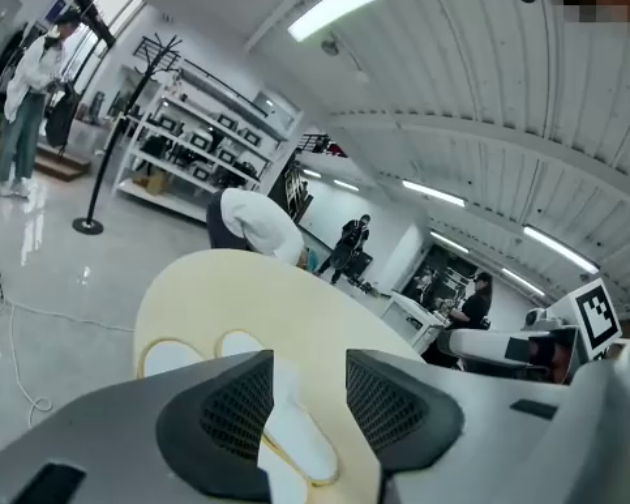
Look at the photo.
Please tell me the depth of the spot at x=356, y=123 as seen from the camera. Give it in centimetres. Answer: 303.5 cm
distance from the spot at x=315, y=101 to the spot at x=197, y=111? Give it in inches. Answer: 86.8 in
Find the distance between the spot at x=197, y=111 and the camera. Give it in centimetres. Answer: 208.5 cm
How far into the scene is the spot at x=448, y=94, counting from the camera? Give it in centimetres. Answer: 159.9 cm
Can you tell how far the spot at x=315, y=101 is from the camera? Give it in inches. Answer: 128.2 in
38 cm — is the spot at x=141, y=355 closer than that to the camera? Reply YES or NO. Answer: YES
